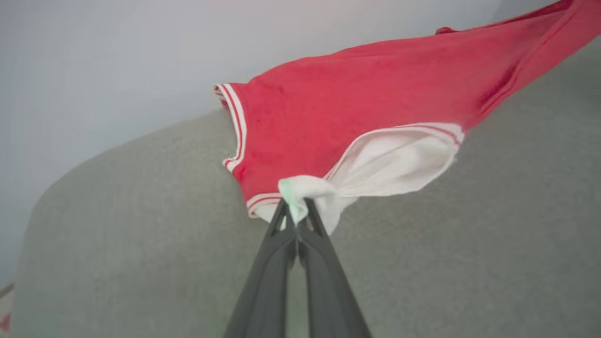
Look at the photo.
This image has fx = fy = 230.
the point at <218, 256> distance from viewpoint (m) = 0.203
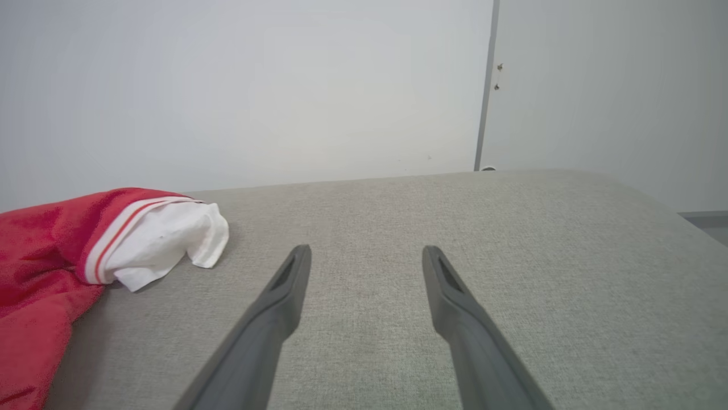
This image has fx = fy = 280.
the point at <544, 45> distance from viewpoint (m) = 0.523
